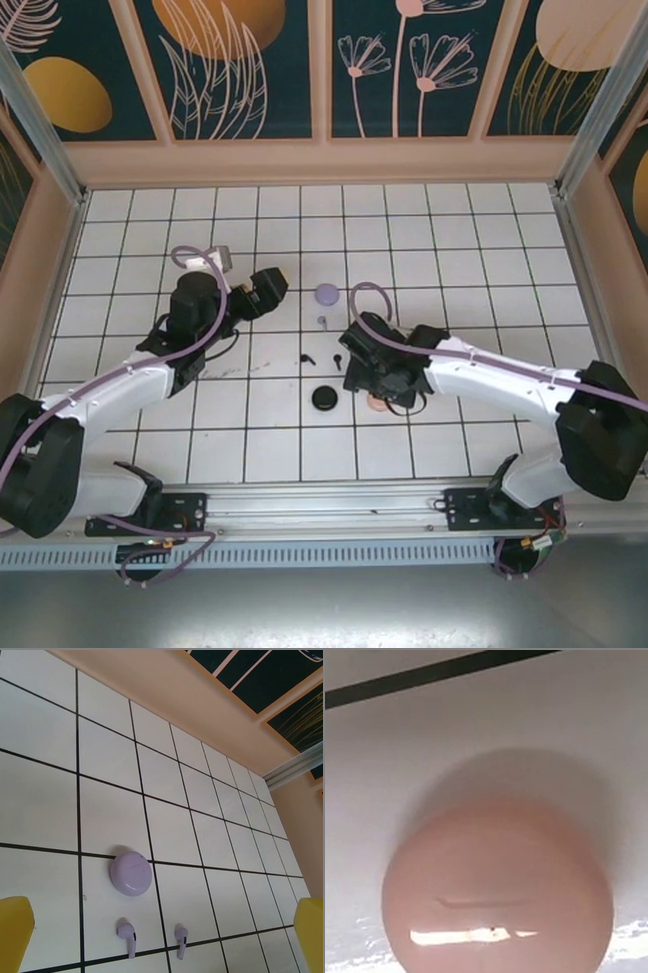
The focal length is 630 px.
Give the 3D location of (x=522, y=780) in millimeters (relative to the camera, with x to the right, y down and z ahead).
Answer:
(8, -7, 145)

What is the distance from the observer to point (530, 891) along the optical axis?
14.8 cm

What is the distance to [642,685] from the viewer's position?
13.9 cm

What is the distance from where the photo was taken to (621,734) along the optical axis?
0.465 feet

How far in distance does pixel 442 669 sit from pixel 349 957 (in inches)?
2.96

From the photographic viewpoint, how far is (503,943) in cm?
15.1

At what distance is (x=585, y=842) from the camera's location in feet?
0.48

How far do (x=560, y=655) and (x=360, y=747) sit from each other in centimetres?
4.9

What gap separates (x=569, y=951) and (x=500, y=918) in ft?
0.06

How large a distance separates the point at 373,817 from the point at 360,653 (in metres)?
0.04

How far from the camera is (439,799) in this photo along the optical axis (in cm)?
14.6

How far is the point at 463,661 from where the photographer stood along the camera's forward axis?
139 mm

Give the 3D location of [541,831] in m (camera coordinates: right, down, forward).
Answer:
(0.012, 0.004, 0.144)

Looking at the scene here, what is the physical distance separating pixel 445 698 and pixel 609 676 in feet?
0.11

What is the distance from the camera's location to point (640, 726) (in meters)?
0.14

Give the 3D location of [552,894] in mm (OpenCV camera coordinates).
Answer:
(14, 19, 147)

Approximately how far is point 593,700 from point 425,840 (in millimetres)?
48

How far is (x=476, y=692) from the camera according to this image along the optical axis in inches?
5.51
